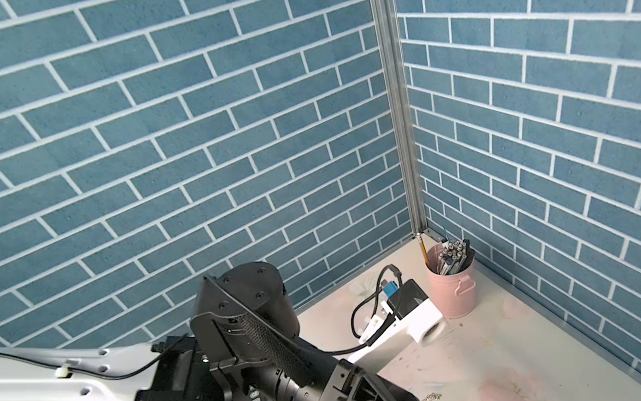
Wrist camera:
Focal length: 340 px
Ranking pixel (462, 285) and pixel (526, 15) by depth, the farther comes out as pixel (462, 285).
The depth of pixel (253, 356) is 27.2 cm.
Pixel (565, 138) appears at a camera distance of 43.3 cm.
The direct distance between pixel (160, 172) and pixel (233, 263) works out to 21.4 cm.
Of pixel (160, 172) and pixel (540, 113), the camera is farther from pixel (160, 172).
From where the picture was taken, pixel (233, 263) is about 74.7 cm away.
The segment joining pixel (462, 285) and pixel (540, 113) has a length of 29.5 cm.
